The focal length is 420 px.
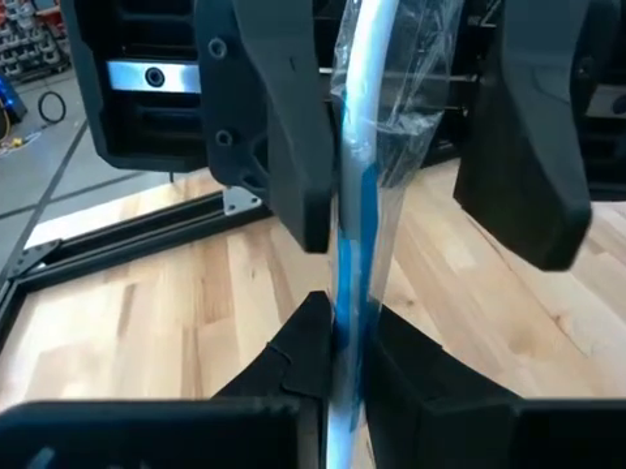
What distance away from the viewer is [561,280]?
15.85 inches

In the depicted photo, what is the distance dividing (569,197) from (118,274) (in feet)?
1.81

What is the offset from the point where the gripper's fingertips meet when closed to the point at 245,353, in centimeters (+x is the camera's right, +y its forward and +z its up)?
(-7.1, 29.0, -9.3)

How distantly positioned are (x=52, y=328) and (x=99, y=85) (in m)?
0.46

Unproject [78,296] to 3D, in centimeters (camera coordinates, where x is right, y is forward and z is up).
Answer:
(-29.4, 52.0, -7.8)

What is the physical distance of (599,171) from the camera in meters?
0.14

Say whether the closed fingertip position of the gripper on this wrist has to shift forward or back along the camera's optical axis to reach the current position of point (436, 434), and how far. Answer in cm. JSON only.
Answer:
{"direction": "back", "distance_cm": 5.5}

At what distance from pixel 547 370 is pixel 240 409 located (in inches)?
14.50

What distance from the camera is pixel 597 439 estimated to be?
3.6cm

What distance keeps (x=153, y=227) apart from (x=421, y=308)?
384 millimetres

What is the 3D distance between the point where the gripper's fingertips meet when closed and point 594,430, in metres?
0.08

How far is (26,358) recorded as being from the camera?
451 millimetres

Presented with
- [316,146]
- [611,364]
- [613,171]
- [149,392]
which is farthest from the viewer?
[149,392]

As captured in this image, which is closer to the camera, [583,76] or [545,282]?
[583,76]

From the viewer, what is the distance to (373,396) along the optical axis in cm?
8.2

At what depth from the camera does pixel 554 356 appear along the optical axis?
0.34 m

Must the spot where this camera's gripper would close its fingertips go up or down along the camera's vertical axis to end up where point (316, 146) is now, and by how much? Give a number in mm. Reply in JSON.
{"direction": "up", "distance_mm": 37}

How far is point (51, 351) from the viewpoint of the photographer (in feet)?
1.48

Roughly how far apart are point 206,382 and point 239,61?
33.6 centimetres

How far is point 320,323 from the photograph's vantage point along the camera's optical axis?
0.286 feet

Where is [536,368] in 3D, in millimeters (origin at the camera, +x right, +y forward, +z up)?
(178, 339, -107)

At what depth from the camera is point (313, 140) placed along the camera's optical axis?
0.272ft

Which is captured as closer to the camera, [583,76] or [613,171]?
[583,76]

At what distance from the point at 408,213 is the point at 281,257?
0.553 feet

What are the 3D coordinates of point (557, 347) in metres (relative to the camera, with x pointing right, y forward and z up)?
(0.202, 0.350, -0.093)

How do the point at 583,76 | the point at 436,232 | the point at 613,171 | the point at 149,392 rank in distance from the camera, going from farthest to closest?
the point at 436,232 → the point at 149,392 → the point at 613,171 → the point at 583,76

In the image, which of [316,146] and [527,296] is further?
[527,296]
